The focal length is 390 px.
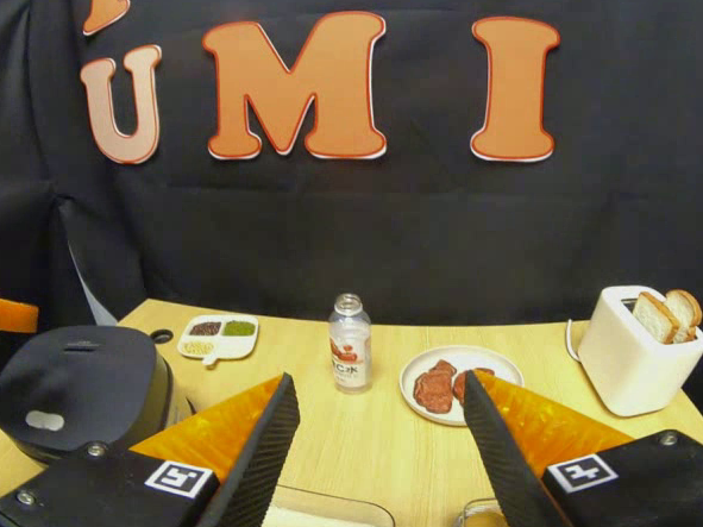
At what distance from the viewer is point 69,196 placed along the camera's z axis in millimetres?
770

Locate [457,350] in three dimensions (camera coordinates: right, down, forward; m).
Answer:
(0.192, 0.188, 0.672)

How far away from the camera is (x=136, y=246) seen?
2.728 feet

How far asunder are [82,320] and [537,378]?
113.1 centimetres

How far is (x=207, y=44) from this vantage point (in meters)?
0.61

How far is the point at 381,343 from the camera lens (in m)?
0.75

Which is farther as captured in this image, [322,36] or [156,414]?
[322,36]

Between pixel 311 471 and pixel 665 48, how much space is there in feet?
3.57

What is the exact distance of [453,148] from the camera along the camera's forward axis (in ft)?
2.14

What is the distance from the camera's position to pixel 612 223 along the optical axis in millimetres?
658

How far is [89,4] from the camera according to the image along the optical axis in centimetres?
54.8

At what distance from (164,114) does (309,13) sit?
38.6 cm

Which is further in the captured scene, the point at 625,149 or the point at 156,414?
the point at 625,149

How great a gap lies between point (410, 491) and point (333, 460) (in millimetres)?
120

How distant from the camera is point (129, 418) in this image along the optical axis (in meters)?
0.32

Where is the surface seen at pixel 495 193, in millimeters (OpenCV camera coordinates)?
(275, -146, 678)

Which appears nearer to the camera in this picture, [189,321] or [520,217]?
[520,217]

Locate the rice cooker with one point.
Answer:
(81, 387)
